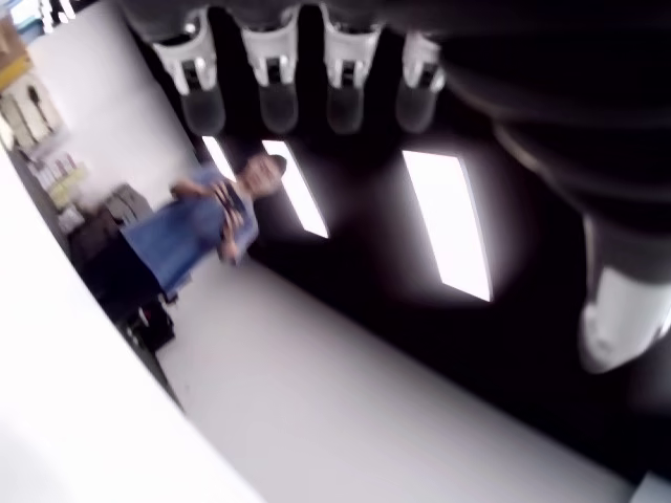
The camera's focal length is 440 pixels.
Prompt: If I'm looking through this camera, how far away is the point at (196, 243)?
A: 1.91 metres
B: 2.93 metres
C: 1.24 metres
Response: A

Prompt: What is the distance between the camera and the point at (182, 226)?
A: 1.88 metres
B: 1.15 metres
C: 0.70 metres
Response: A

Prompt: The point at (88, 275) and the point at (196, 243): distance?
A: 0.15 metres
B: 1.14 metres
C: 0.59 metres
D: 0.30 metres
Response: C

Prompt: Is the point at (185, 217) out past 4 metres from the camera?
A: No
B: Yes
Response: A

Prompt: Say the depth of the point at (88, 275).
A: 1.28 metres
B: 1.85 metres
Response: B

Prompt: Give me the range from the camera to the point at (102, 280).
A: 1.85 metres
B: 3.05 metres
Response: A

